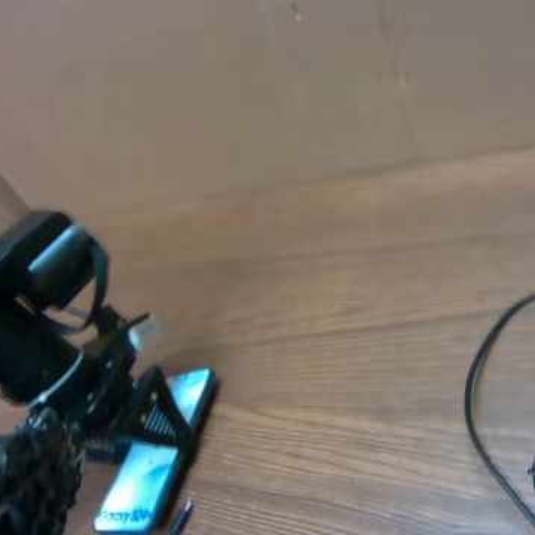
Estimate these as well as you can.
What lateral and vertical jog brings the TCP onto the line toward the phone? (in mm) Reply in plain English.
Move the gripper 152 mm to the left and 274 mm down.
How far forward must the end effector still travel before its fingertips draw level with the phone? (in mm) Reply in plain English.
Estimated 211 mm.
